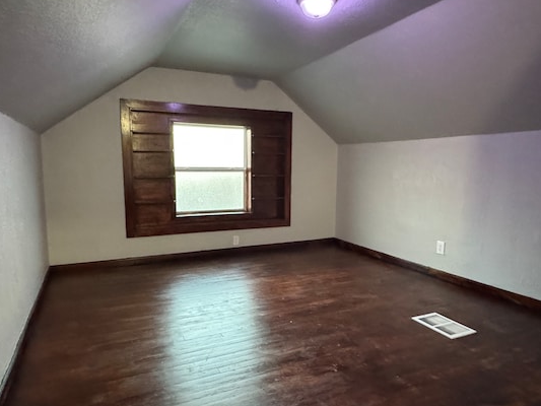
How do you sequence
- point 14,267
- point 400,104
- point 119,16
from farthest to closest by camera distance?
point 400,104 → point 14,267 → point 119,16

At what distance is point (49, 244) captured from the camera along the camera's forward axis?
157 inches

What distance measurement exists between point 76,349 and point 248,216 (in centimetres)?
291

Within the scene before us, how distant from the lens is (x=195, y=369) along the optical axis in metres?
2.13

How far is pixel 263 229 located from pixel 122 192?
1849 mm

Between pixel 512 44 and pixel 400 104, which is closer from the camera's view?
pixel 512 44

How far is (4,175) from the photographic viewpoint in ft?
7.29

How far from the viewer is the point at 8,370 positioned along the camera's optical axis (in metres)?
1.98

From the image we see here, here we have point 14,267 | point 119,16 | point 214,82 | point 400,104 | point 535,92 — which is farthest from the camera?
point 214,82

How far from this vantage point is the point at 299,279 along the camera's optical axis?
3.81 metres

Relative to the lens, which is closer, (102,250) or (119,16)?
(119,16)

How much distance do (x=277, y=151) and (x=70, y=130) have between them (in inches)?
97.3

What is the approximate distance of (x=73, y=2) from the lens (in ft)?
4.77

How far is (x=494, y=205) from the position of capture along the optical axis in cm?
339

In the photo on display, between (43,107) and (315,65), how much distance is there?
257 cm

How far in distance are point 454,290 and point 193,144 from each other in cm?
331

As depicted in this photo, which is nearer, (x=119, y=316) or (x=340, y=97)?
(x=119, y=316)

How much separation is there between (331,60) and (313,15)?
1.29 m

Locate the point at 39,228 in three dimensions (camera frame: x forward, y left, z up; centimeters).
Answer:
(344, 212, -24)

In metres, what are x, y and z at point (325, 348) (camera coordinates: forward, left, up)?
(2.37, -0.35, -0.93)

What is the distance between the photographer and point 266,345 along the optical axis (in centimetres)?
241

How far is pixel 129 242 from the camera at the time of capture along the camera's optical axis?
4335mm

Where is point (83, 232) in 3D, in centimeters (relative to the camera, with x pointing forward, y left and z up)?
(412, 205, -33)
